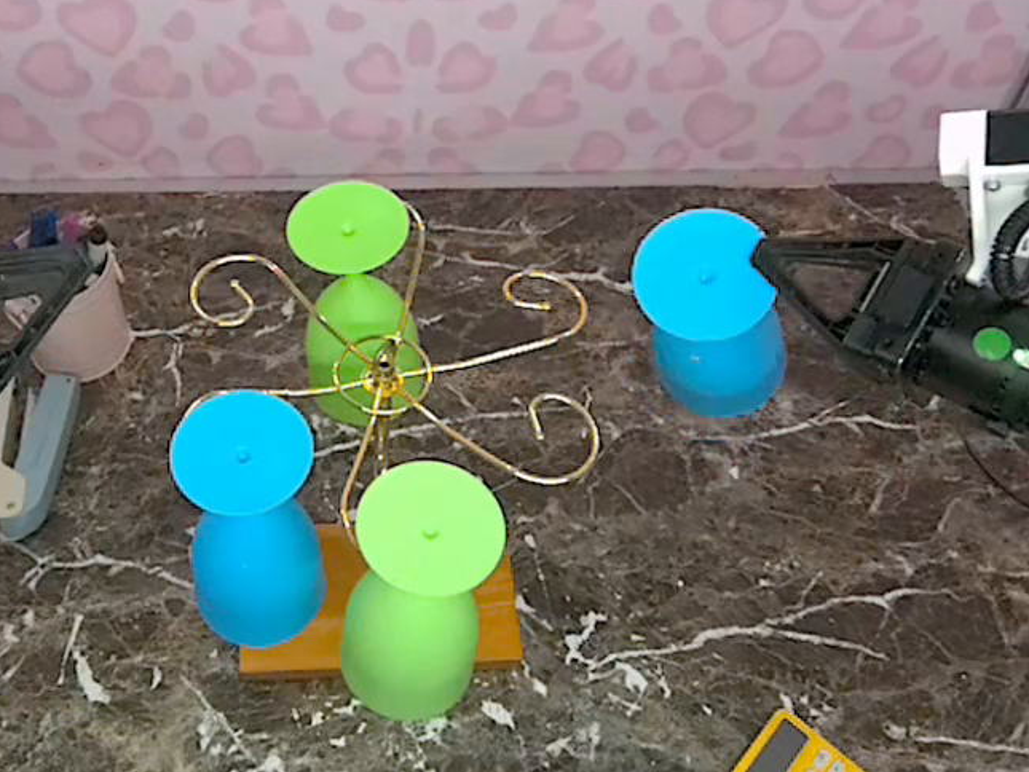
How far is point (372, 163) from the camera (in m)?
1.247
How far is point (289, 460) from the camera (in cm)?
63.0
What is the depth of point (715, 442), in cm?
103.3
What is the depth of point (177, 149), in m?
1.237
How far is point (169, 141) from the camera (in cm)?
122.5
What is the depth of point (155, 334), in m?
1.108
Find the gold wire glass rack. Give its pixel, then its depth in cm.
(393, 372), 68.7 cm
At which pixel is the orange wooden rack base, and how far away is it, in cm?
(498, 614), 91.8 cm
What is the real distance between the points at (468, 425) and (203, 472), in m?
0.461
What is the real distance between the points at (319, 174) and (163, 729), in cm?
59.2
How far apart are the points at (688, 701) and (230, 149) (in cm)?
68.1
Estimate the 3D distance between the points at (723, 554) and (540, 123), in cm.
46.6
